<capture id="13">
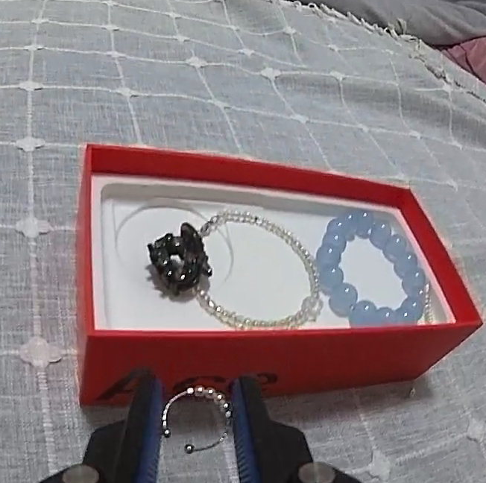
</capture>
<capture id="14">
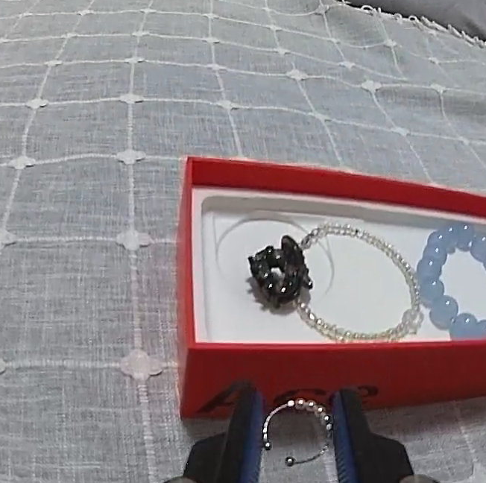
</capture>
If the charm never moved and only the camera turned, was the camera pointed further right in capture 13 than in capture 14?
yes
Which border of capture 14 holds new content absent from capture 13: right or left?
left
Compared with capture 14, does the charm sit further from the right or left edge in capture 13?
right
